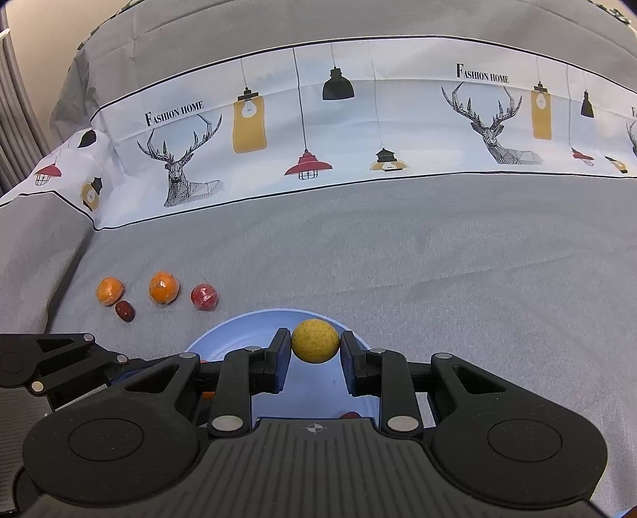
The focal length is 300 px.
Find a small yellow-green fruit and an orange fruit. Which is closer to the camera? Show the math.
Small yellow-green fruit: pixel (315, 338), depth ≈ 13.3 cm
Orange fruit: pixel (164, 286), depth ≈ 31.8 cm
Compare the depths: 13.3 < 31.8
Closer: small yellow-green fruit
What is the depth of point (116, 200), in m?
0.523
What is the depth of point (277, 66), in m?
0.447
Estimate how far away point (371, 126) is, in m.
0.487
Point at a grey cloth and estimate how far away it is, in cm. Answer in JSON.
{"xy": [155, 40], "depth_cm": 39.0}
